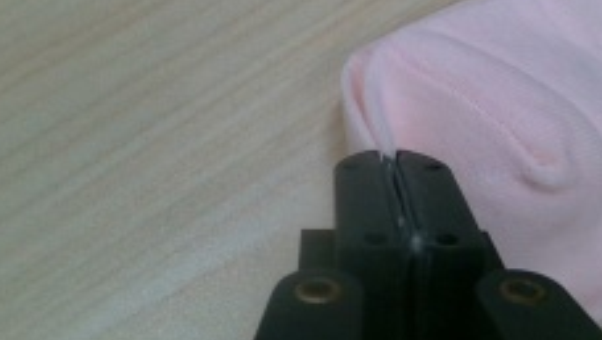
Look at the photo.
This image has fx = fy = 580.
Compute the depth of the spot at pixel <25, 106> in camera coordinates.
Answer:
131mm
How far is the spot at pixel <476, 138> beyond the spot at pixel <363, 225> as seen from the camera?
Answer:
29mm
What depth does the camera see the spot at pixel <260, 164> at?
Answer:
130mm
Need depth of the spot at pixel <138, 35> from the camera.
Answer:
138mm
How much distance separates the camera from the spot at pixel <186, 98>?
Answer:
134mm
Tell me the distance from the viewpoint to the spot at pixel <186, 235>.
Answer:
123mm
